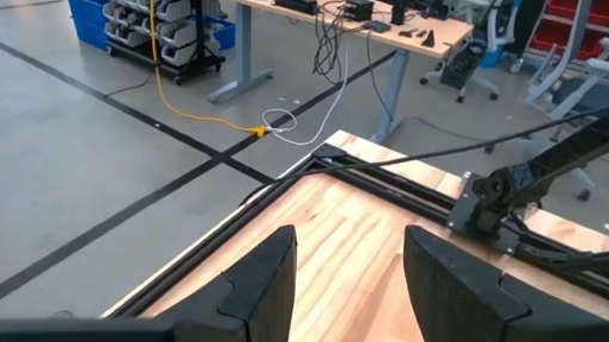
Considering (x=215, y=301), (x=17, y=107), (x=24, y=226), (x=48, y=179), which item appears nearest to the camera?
(x=215, y=301)

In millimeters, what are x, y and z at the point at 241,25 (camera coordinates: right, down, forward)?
(-471, -1092, 2927)

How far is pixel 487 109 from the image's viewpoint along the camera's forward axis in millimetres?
3320

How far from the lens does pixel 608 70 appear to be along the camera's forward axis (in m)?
1.91

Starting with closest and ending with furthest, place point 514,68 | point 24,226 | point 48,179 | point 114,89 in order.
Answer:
point 24,226
point 48,179
point 114,89
point 514,68

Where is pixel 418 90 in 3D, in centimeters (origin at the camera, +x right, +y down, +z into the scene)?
(104.8, -73.4, 350.9)

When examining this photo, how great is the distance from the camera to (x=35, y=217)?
1840 mm

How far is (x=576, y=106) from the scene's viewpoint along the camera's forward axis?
2.08 meters

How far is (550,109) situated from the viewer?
2205 mm

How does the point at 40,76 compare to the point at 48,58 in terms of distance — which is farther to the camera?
the point at 48,58

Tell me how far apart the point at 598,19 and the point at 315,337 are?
4.73 m

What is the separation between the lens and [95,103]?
2.78m

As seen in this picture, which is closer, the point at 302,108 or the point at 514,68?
the point at 302,108

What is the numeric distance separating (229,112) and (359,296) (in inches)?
97.03

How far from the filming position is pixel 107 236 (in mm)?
1779

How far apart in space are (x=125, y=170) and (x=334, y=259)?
1.88 m

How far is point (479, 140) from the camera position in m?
2.88

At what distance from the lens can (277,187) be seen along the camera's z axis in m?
0.77

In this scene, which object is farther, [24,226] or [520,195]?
[24,226]

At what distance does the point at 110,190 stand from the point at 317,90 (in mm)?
1876

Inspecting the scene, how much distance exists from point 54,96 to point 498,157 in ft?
10.45

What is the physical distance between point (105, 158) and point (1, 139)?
64.8cm

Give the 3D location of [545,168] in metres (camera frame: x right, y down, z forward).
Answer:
(0.362, -0.004, 0.562)
